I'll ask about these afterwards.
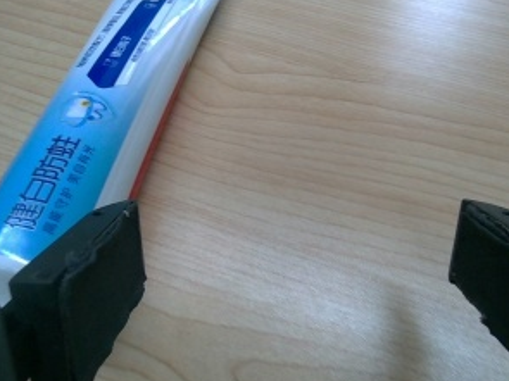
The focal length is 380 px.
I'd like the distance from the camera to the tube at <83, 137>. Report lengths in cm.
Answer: 11.6
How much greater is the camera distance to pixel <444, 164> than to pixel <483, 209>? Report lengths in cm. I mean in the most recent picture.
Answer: 6.3
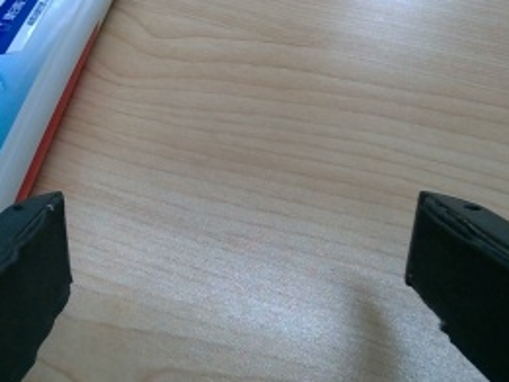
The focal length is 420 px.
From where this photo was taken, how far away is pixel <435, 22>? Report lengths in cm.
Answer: 18.1
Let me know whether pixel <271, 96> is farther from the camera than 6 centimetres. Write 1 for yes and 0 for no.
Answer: 1
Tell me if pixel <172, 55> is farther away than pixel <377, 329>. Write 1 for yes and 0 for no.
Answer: 1
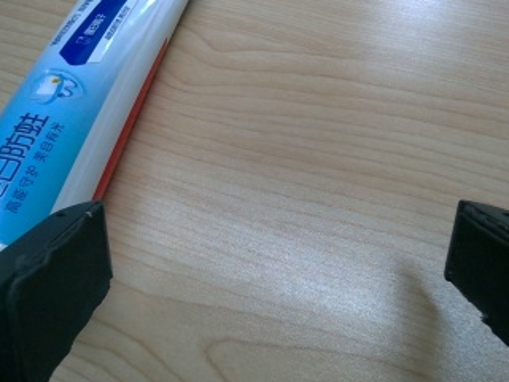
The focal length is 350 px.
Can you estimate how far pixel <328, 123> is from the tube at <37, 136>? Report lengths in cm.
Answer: 10.2
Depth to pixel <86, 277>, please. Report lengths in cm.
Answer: 7.5
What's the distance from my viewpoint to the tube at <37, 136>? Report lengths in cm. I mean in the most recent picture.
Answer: 9.7
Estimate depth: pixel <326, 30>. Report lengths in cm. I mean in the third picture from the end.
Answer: 19.3
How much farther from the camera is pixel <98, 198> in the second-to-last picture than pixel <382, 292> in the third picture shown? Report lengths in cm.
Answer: 2.3
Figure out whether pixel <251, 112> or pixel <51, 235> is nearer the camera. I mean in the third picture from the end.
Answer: pixel <51, 235>
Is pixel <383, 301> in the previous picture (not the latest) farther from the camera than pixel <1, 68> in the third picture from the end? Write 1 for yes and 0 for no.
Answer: 0
